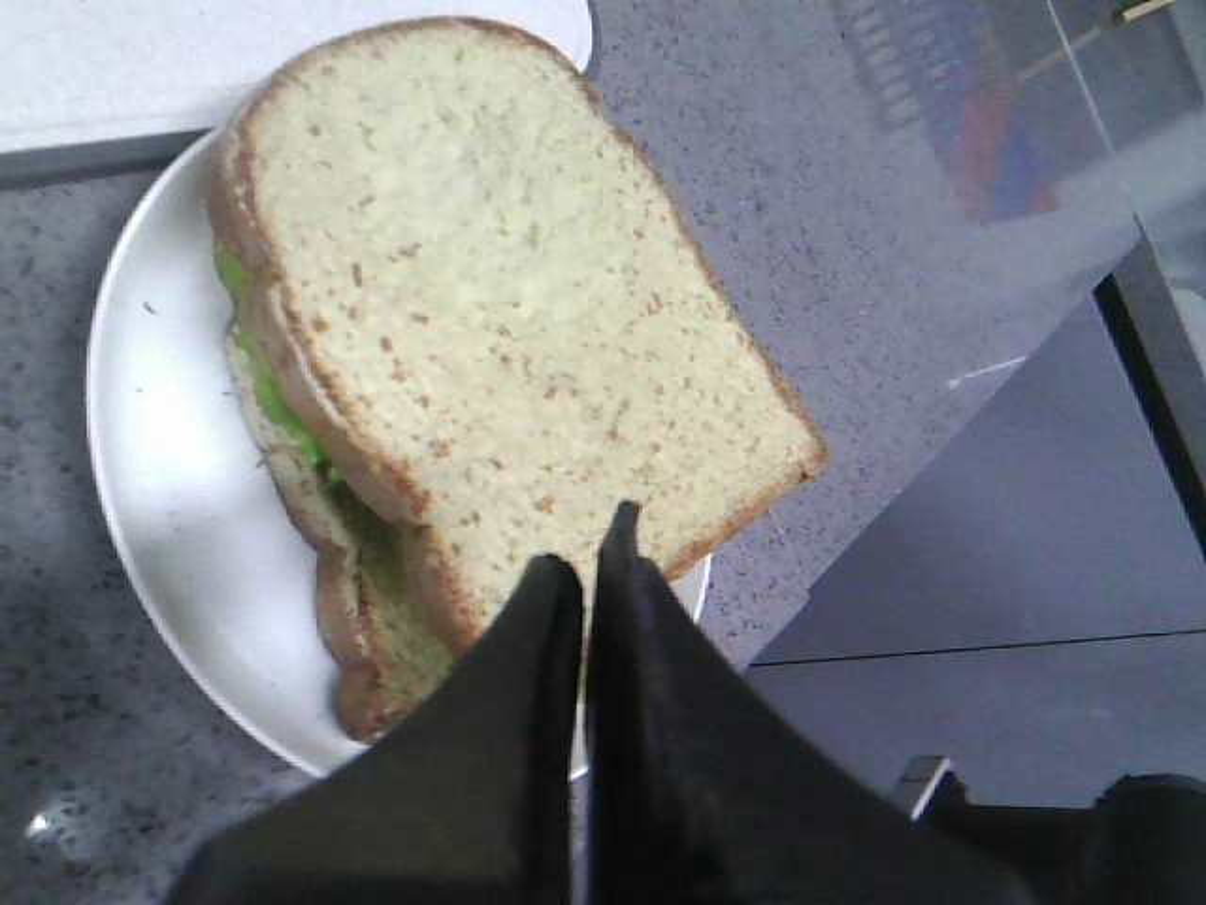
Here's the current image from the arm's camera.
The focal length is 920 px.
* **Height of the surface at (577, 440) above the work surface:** 6 cm
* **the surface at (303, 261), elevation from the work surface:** 5 cm
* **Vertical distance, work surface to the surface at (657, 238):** 7 cm
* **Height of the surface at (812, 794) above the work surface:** 17 cm
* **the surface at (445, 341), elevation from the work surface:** 6 cm
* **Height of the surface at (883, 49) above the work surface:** 0 cm
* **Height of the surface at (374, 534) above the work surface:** 2 cm
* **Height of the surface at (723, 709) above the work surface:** 15 cm
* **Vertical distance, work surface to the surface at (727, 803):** 16 cm
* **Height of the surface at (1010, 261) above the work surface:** 0 cm
